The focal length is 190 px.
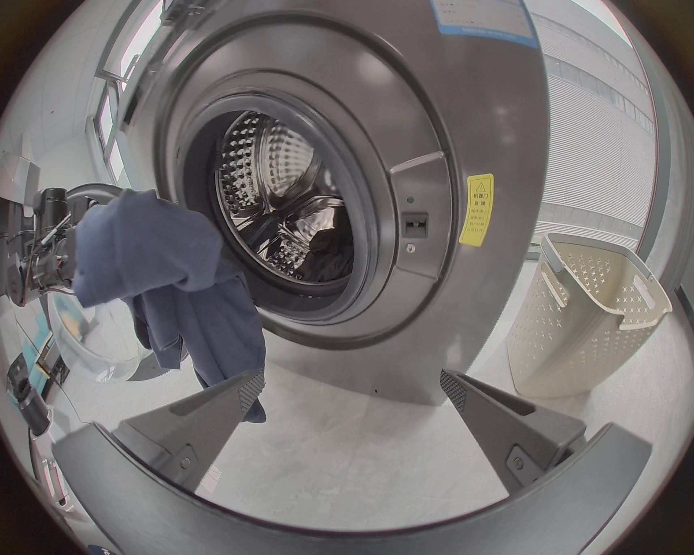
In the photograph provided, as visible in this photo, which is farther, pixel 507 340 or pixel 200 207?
pixel 507 340

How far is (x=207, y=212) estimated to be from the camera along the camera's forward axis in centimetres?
27.5

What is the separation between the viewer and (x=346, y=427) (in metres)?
0.395

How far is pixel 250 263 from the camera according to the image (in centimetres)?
35.6

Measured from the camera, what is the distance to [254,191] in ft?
1.640

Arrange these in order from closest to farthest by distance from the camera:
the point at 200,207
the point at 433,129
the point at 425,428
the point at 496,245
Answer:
1. the point at 433,129
2. the point at 496,245
3. the point at 200,207
4. the point at 425,428

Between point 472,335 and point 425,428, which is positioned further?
point 425,428

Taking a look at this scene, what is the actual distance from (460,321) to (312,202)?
0.453 metres

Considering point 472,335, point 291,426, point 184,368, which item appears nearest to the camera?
point 472,335

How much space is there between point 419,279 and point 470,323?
0.268 feet

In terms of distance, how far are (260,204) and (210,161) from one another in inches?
12.12

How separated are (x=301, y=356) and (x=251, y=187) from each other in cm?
49.8

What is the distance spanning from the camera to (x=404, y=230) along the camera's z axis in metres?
0.155

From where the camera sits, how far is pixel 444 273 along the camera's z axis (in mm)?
161

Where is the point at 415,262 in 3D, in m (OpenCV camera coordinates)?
(0.063, -0.014, 0.169)

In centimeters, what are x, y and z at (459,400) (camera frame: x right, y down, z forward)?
(5.5, 6.1, 7.4)

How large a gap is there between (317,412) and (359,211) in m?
0.517

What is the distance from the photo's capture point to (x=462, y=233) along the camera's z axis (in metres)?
0.132

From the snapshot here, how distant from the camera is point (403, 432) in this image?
0.358 metres

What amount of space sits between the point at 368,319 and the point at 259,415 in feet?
0.811

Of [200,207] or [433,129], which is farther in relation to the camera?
[200,207]

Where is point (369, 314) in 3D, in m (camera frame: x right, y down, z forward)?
(0.028, 0.049, 0.239)

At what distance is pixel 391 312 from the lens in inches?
8.71
